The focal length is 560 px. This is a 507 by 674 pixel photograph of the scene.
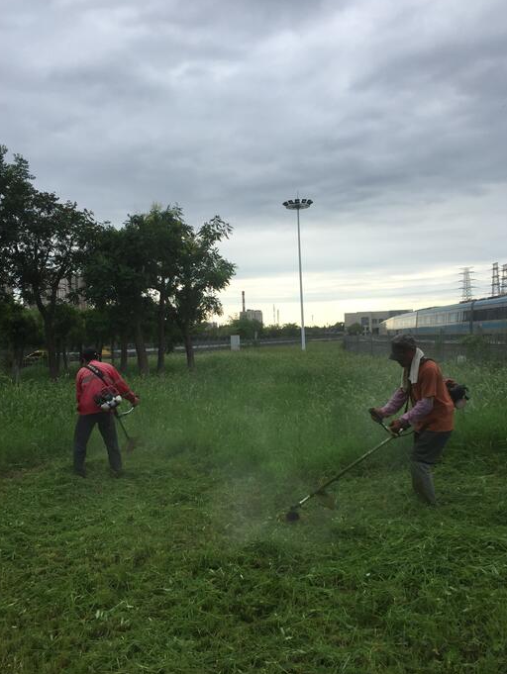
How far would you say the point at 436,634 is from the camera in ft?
9.93

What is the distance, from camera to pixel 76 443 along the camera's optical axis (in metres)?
6.56

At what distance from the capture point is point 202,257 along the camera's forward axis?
24.6 meters

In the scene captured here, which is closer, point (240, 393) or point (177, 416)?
point (177, 416)

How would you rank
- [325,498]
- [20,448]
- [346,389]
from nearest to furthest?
[325,498], [20,448], [346,389]

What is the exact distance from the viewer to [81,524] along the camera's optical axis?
4991mm

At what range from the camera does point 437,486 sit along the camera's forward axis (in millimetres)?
5413

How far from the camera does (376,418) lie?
4.97m

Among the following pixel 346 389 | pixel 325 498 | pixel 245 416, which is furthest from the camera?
pixel 346 389

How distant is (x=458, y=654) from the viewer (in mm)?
2879

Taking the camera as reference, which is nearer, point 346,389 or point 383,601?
point 383,601

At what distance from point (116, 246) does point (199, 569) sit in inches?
811

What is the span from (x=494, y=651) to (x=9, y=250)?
22797 mm

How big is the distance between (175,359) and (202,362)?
29.8 ft

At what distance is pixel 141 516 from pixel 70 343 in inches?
1291

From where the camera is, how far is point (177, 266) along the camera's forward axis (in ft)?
78.5

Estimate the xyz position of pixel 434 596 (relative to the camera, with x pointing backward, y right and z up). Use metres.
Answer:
(-3.41, 1.11, -1.59)

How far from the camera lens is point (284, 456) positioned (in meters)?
6.52

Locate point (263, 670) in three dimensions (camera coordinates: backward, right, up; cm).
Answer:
(-280, 5, -170)

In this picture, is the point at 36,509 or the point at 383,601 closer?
the point at 383,601

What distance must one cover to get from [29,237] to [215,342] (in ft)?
131

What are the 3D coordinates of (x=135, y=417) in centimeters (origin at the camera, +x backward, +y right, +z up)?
(-922, -196, -133)

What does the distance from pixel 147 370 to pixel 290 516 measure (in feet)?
61.3
